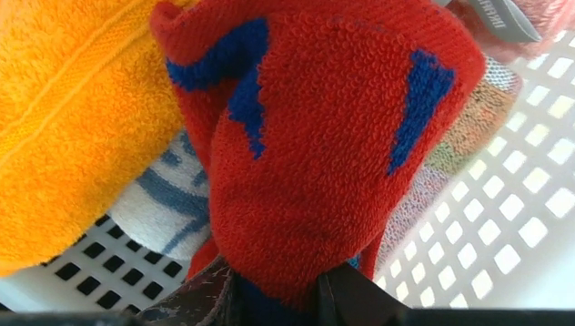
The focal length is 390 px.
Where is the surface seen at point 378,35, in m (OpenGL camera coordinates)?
(0.020, 0.027, -0.085)

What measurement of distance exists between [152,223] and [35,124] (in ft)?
0.180

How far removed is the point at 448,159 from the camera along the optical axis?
0.151 m

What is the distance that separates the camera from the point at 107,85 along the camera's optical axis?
10.6cm

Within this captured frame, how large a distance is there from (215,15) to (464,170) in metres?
0.111

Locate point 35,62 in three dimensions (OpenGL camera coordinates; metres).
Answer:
(-0.064, 0.025, -0.102)

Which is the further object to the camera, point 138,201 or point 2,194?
point 138,201

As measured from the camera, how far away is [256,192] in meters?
0.094

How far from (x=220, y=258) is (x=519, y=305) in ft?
0.280

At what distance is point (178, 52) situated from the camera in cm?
9.4

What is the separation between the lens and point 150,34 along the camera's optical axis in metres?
0.101

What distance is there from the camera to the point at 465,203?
14.4 cm

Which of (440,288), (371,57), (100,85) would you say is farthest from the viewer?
(440,288)

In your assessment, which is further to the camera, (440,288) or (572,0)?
(440,288)

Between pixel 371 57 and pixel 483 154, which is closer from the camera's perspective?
pixel 371 57

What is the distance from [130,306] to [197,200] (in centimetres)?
5.3

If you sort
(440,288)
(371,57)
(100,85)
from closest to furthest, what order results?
(371,57) → (100,85) → (440,288)

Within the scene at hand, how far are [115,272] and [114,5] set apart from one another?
4.21 inches

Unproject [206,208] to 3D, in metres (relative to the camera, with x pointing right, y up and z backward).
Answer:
(-0.029, -0.017, -0.143)

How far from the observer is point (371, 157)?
3.61 inches

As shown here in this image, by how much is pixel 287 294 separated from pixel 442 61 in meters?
0.066

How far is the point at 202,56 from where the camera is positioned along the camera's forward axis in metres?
0.095

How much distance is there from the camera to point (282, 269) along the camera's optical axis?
9.5 centimetres
